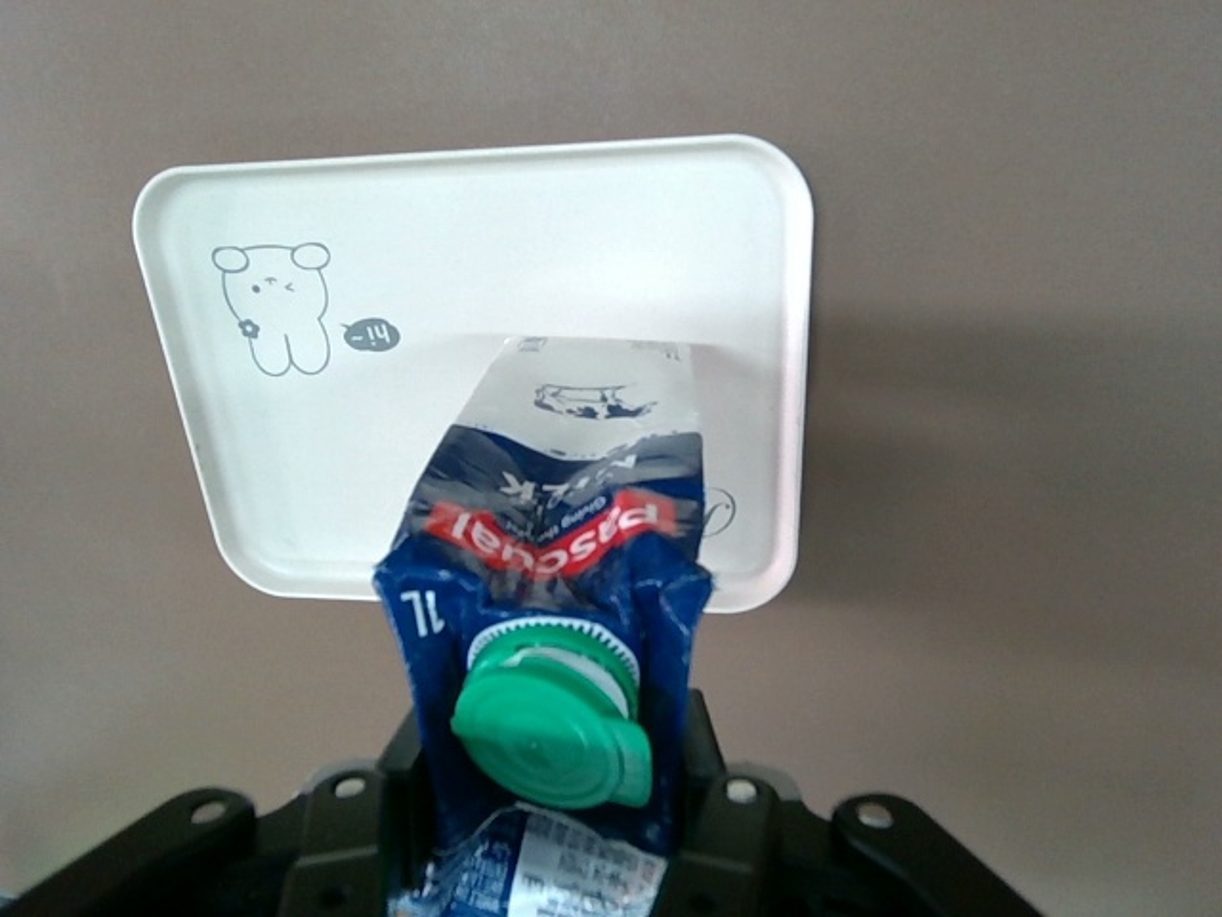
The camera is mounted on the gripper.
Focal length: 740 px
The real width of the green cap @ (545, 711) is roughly 0.03 metres.
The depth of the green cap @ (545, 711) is 0.12 metres.
